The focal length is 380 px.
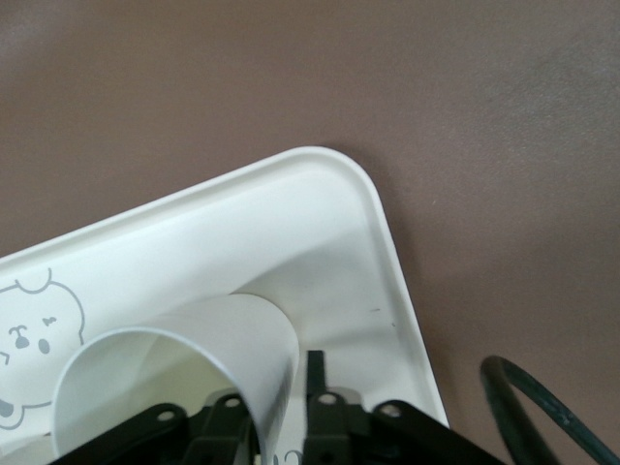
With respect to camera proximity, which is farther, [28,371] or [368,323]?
[28,371]

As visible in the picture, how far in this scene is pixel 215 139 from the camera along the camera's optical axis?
0.646ft

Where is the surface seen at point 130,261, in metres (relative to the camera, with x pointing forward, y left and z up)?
(0.211, 0.103, -0.015)

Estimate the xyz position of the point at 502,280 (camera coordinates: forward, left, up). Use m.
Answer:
(0.173, -0.088, -0.022)

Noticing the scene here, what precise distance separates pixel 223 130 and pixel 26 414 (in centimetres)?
22.3

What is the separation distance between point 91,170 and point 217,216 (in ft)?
0.278

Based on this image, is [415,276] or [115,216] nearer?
[415,276]

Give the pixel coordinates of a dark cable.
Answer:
[550, 405]

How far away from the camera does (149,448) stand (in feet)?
0.325

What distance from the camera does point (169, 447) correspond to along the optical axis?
0.104 m

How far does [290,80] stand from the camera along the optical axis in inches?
7.31

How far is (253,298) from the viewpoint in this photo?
18.8 cm

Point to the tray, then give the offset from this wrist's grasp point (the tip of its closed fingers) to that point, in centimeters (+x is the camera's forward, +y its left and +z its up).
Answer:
(292, 213), offset (2.3, -0.1, 7.0)

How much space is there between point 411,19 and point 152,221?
0.165 metres

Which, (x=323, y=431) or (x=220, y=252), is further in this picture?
(x=220, y=252)

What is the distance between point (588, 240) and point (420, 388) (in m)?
0.101

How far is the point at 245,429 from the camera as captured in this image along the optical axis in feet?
0.346

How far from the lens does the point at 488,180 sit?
0.170 metres

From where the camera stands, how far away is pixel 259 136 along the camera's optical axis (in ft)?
0.629
